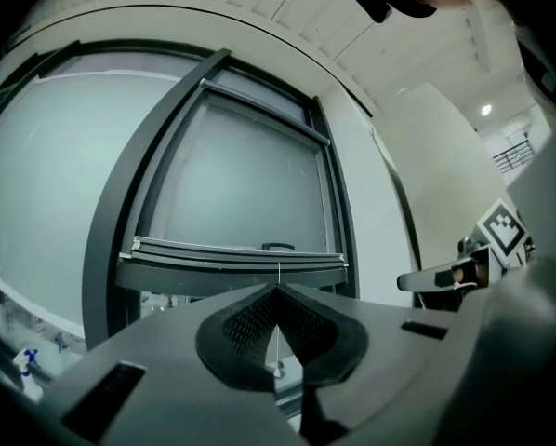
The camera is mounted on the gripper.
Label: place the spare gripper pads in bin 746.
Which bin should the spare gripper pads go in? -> Bin 746
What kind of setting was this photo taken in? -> Indoors, beside large framed windows
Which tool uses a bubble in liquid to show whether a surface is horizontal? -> A spirit level
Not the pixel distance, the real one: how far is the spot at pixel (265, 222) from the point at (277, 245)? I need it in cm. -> Approximately 10.7 cm.
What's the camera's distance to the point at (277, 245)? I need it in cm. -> Roughly 51.4 cm from the viewpoint.
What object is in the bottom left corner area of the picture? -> A spray bottle
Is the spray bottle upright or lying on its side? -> The spray bottle is standing roughly upright.
